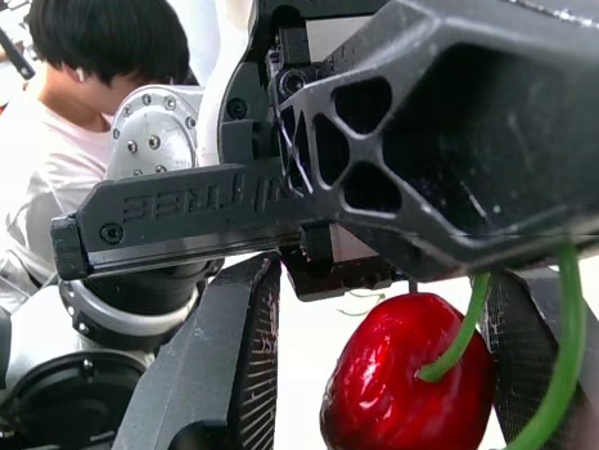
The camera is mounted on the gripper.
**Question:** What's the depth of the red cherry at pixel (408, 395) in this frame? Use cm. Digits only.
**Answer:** 7.1

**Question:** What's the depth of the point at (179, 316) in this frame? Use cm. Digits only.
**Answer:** 25.5

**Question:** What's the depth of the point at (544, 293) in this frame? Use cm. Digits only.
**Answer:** 7.1

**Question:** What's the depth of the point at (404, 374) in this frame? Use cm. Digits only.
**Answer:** 7.2

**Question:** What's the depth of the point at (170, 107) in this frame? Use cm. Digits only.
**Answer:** 20.8

